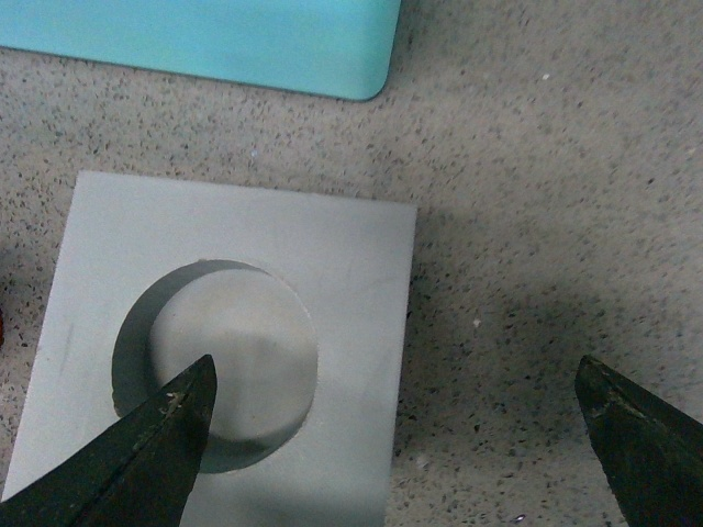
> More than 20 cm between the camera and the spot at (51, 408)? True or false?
False
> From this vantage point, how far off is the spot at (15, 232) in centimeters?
~19.5 cm
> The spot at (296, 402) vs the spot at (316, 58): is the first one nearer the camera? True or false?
True
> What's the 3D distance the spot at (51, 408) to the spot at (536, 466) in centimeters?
~16.6 cm
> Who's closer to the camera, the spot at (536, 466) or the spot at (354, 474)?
The spot at (354, 474)
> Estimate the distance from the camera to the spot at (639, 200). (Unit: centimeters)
~18.8 cm
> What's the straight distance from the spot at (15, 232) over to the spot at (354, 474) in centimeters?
~19.0 cm
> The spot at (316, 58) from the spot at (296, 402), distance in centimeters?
~12.8 cm
